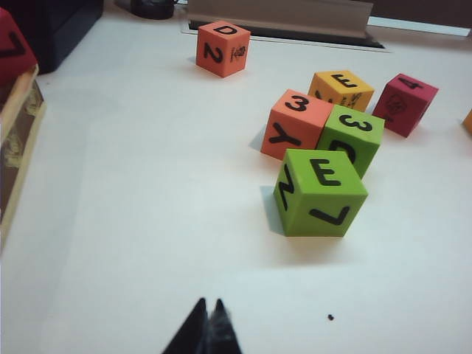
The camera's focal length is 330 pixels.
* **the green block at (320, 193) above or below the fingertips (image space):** above
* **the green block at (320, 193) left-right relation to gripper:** right
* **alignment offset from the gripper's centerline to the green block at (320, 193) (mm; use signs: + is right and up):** [63, -44]
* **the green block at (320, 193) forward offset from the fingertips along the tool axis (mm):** 137
